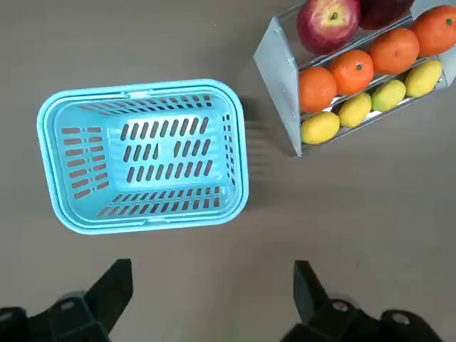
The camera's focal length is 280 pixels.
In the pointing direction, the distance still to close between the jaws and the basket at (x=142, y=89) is 28.4 cm.
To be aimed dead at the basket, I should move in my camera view up.
